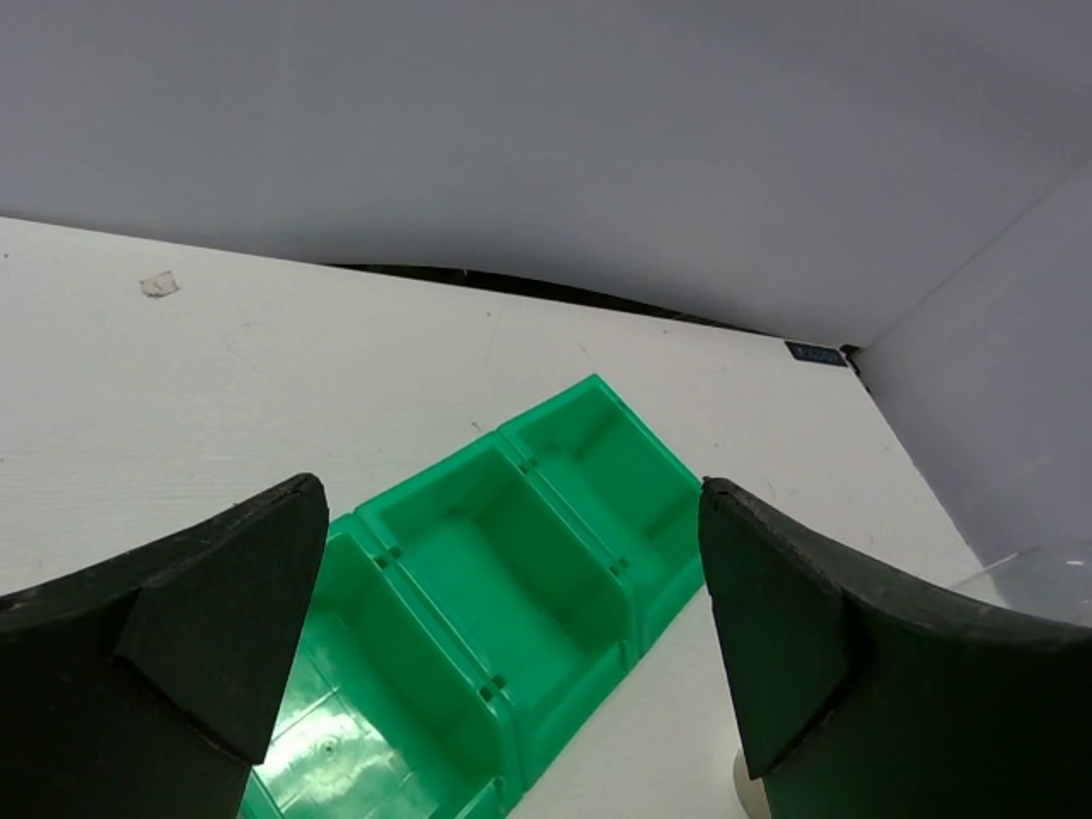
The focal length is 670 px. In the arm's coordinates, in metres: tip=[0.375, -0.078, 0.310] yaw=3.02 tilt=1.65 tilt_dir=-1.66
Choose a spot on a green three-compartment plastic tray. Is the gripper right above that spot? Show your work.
Green three-compartment plastic tray: pixel (490, 592)
Spot straight below the gripper: (285, 808)
Gap right in the image ≈ 0.102 m
Gap up in the image ≈ 0.145 m
Image right, in the arm's axes = (cos(yaw), sin(yaw)) = (cos(3.02), sin(3.02)) = (-0.993, 0.121)
Image up, in the arm's axes = (-sin(yaw), cos(yaw)) = (-0.121, -0.993)
Move = gap right * image right + gap up * image up = 0.102 * (-0.993, 0.121) + 0.145 * (-0.121, -0.993) = (-0.119, -0.132) m
Goal = tip + move = (0.375, -0.078) + (-0.119, -0.132) = (0.256, -0.210) m
Length of the move = sqrt((-0.119)^2 + (-0.132)^2) = 0.178 m
Lined up (within 0.02 m)? 0.178 >= 0.02, so no
